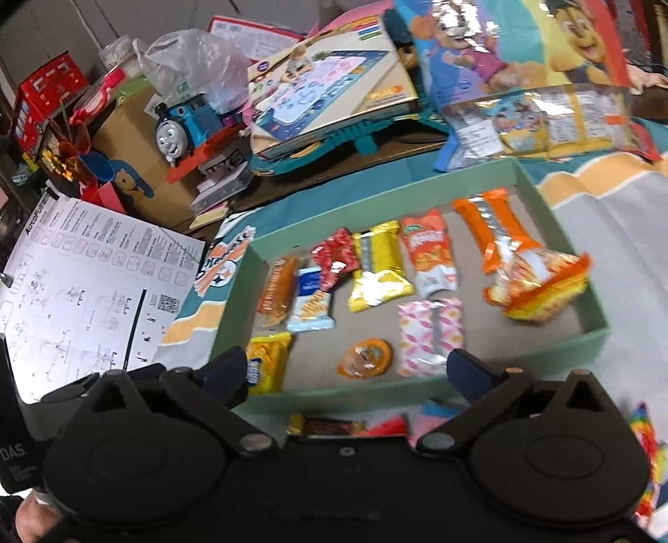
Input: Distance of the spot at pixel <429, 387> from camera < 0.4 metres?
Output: yes
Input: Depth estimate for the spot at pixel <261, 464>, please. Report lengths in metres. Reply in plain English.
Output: 0.049 metres from the camera.
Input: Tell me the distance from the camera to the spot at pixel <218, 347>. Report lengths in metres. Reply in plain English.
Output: 0.336 metres.
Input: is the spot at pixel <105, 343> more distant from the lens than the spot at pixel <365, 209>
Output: yes
